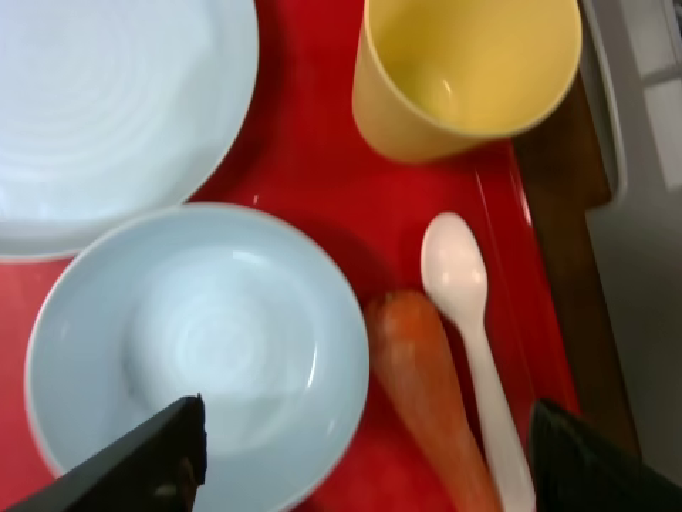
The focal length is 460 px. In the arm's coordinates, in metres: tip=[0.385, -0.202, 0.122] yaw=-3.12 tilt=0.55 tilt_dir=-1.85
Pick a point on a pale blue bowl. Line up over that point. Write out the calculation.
Pale blue bowl: pixel (203, 306)
Where the gripper would land: (320, 348)
Offset right in the image ≈ -0.052 m
Offset up in the image ≈ 0.019 m
Image right, in the arm's axes = (cos(yaw), sin(yaw)) = (cos(-3.12), sin(-3.12)) = (-1.000, -0.022)
Image up, in the arm's axes = (-sin(yaw), cos(yaw)) = (0.022, -1.000)
Move = offset right × image right + offset up × image up = -0.052 × (-1.000, -0.022) + 0.019 × (0.022, -1.000) = (0.052, -0.018) m
New position = tip + move = (0.385, -0.202) + (0.052, -0.018) = (0.437, -0.220) m
Length of the move = √(0.052² + (-0.018)²) = 0.055 m
Lined up before moving (within 0.02 m)? 0.055 ≥ 0.02, so no
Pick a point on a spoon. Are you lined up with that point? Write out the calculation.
Spoon: pixel (452, 269)
Where the gripper would land: (320, 348)
Offset right in the image ≈ 0.063 m
Offset up in the image ≈ 0.038 m
Image right, in the arm's axes = (cos(yaw), sin(yaw)) = (cos(-3.12), sin(-3.12)) = (-1.000, -0.022)
Image up, in the arm's axes = (-sin(yaw), cos(yaw)) = (0.022, -1.000)
Move = offset right × image right + offset up × image up = 0.063 × (-1.000, -0.022) + 0.038 × (0.022, -1.000) = (-0.062, -0.039) m
New position = tip + move = (0.385, -0.202) + (-0.062, -0.039) = (0.323, -0.241) m
Length of the move = √((-0.062)² + (-0.039)²) = 0.073 m
Lined up (within 0.02 m)? 0.073 ≥ 0.02, so no
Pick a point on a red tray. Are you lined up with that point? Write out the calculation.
Red tray: pixel (301, 169)
Where the gripper would land: (320, 348)
Offset right in the image ≈ -0.009 m
Offset up in the image ≈ 0.083 m
Image right, in the arm's axes = (cos(yaw), sin(yaw)) = (cos(-3.12), sin(-3.12)) = (-1.000, -0.022)
Image up, in the arm's axes = (-sin(yaw), cos(yaw)) = (0.022, -1.000)
Move = offset right × image right + offset up × image up = -0.009 × (-1.000, -0.022) + 0.083 × (0.022, -1.000) = (0.011, -0.083) m
New position = tip + move = (0.385, -0.202) + (0.011, -0.083) = (0.396, -0.285) m
Length of the move = √(0.011² + (-0.083)²) = 0.084 m
Lined up (within 0.02 m)? 0.084 ≥ 0.02, so no
